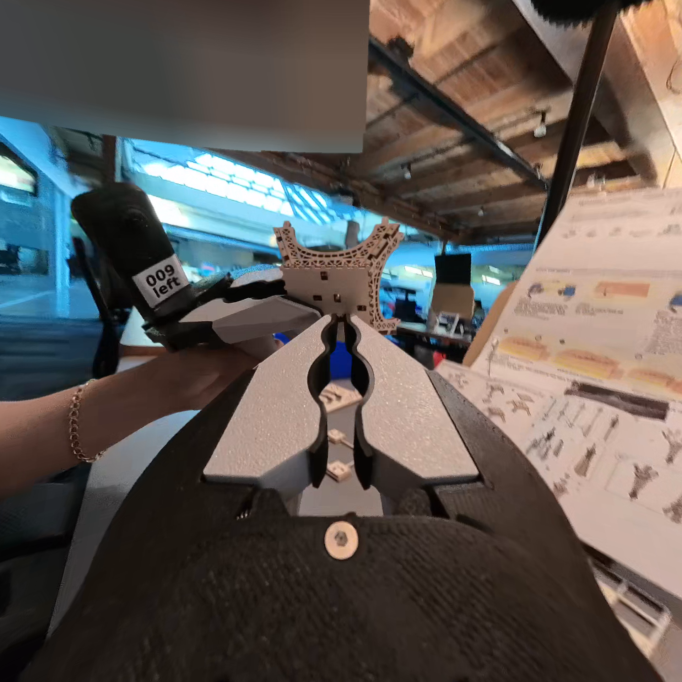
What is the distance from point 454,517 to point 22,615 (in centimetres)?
40.5

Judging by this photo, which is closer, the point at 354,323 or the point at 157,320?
the point at 354,323

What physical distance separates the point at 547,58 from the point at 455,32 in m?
1.153

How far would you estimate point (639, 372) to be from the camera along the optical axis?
37.5cm

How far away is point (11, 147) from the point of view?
3.806 meters

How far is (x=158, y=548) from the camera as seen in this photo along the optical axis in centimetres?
5.2

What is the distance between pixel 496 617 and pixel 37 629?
38.6cm

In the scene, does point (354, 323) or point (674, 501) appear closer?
point (354, 323)

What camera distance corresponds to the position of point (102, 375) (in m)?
1.343

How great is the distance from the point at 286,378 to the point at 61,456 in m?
0.243

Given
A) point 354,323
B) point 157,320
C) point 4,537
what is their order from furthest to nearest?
point 4,537, point 157,320, point 354,323

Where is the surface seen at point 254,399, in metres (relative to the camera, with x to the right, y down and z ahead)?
(-0.025, 0.017, 0.083)

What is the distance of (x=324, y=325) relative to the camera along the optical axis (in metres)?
0.119

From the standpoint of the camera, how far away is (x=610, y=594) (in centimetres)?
23.5

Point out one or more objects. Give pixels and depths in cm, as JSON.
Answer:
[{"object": "instruction sheet", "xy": [590, 350], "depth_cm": 42.3}]

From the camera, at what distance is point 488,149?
4.443m

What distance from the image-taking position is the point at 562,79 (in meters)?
2.802

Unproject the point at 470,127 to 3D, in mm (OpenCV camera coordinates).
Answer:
(1503, -2476, 3322)
